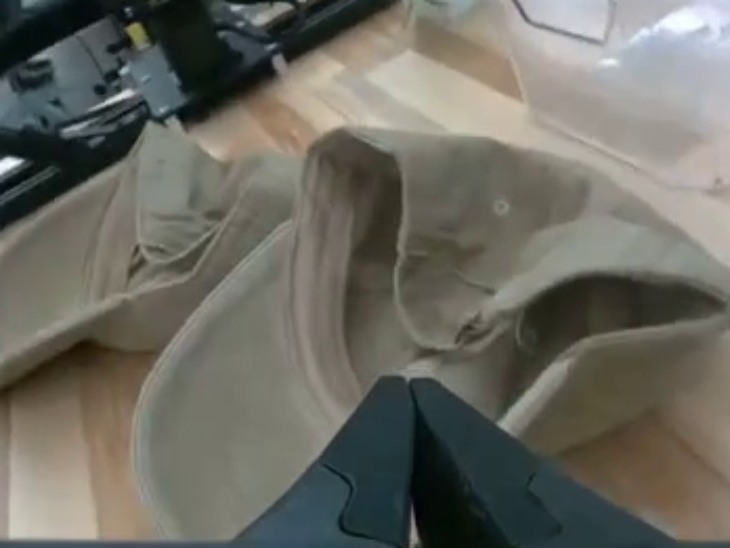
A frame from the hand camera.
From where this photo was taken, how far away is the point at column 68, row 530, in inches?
11.7 in
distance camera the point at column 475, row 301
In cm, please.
31.1 cm
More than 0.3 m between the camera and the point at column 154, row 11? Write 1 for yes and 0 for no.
1
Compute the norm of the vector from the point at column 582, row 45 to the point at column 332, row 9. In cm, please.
36.7 cm
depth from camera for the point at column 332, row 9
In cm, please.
62.5 cm
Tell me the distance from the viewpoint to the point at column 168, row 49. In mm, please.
578 mm
